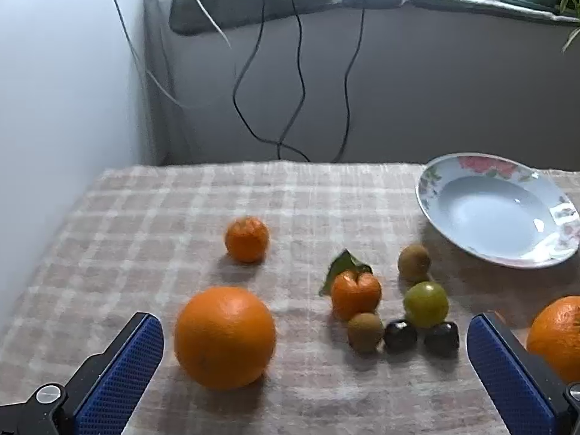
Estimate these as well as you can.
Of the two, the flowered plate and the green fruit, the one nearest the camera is the green fruit.
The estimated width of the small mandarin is 4 cm.
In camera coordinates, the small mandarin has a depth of 30 cm.
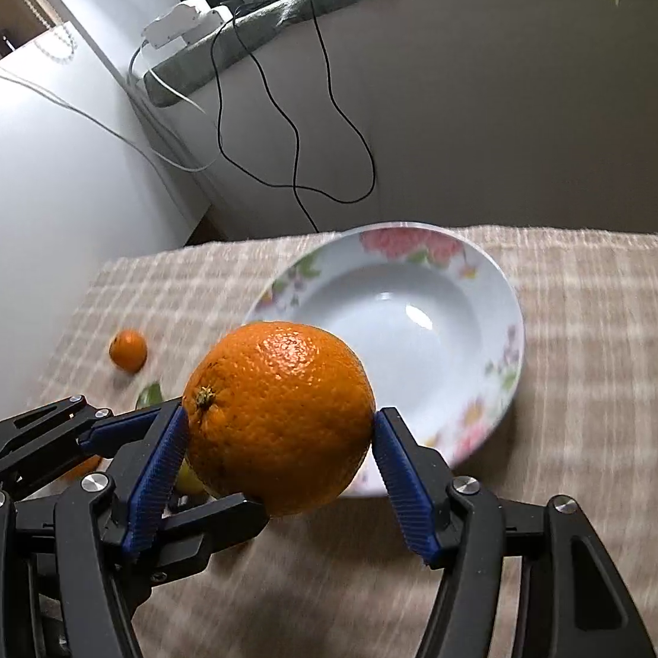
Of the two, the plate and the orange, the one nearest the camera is the orange.
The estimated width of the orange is 6 cm.
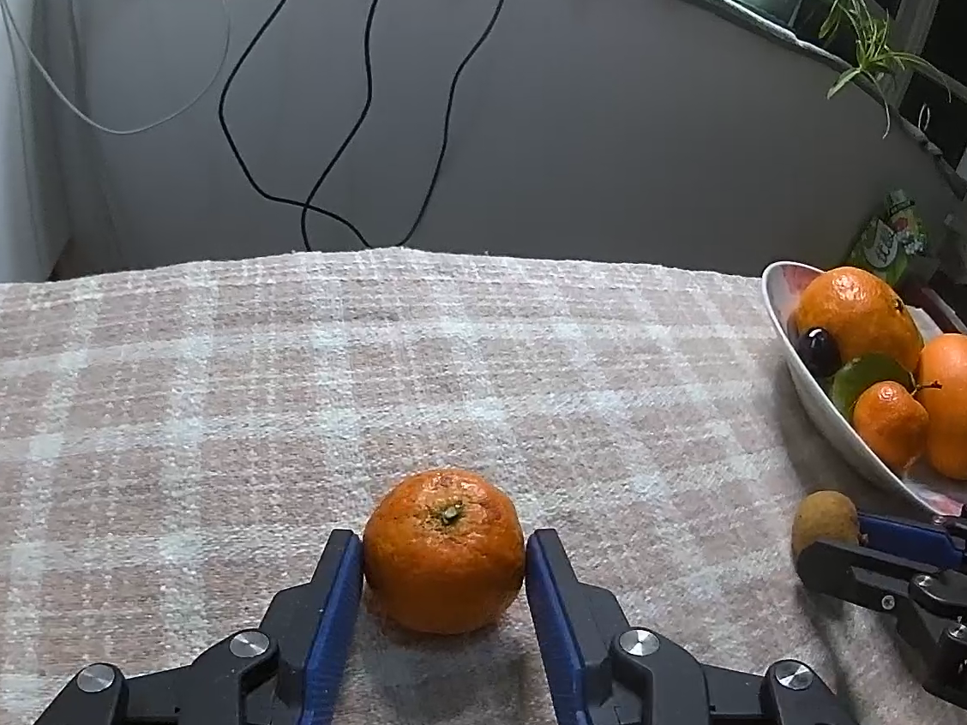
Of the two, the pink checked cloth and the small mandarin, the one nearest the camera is the small mandarin.
